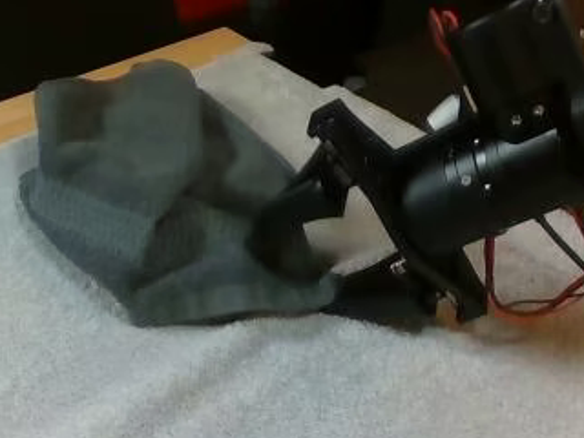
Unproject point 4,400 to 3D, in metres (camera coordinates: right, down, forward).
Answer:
(-0.153, 0.097, 0.581)

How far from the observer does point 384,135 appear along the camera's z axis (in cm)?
83.6

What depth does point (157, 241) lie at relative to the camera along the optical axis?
2.130ft

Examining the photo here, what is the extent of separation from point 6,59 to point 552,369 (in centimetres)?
79.5

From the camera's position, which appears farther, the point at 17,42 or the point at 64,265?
the point at 17,42

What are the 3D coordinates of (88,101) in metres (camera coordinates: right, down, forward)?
(-0.136, -0.078, 0.743)

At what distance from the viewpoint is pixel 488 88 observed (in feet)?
1.844

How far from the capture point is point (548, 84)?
1.813 feet

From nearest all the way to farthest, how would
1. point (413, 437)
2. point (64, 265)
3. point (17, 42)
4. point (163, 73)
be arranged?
point (413, 437) < point (64, 265) < point (163, 73) < point (17, 42)

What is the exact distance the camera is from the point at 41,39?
126.0 cm

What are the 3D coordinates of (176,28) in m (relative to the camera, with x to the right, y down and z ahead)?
(-0.145, -0.237, 1.405)

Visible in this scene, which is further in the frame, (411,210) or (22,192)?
(22,192)

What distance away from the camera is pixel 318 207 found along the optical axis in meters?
0.626

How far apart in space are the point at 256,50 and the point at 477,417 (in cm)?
42.0

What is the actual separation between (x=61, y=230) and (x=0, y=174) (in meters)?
0.099

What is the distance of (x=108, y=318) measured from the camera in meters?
0.643

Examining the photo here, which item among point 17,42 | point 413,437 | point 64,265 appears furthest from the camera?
point 17,42

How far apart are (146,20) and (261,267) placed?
2.508 feet

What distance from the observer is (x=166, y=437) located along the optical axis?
0.572 m

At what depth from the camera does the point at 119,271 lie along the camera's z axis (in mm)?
645

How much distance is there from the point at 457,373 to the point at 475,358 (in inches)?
0.73

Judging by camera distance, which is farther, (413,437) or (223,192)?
(223,192)

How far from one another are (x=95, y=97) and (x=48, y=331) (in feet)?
0.628
